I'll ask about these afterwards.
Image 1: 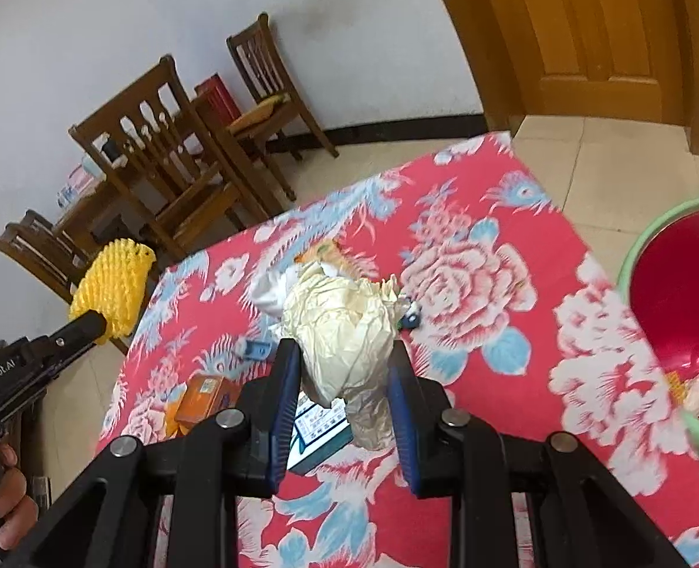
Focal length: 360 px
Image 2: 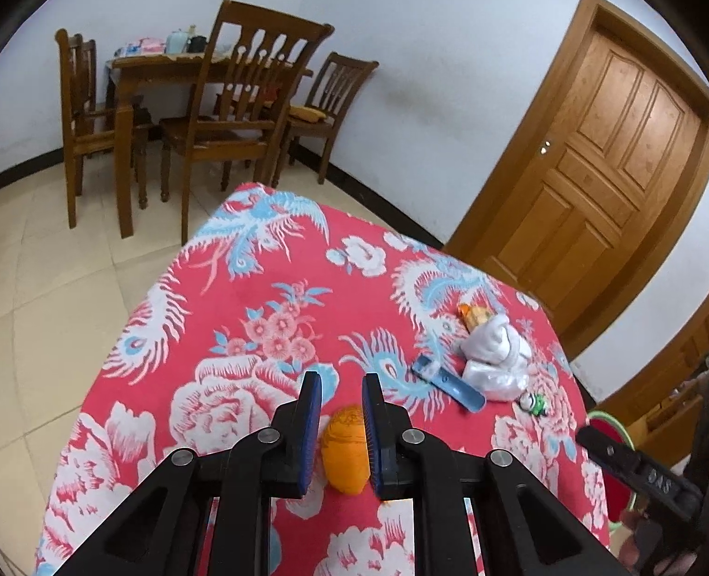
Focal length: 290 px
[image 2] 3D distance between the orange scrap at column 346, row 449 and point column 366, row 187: 1.78 m
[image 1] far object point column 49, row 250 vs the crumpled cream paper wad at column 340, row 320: point column 49, row 250
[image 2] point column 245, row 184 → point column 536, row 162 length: 1.55 m
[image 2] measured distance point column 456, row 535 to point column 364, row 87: 1.97 m
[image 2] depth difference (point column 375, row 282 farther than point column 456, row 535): 0.28 m
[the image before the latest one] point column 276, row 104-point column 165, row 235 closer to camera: point column 165, row 235
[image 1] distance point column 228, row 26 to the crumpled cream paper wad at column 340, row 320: 2.26 m
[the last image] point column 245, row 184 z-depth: 0.35 m
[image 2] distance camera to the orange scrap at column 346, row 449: 0.14 m
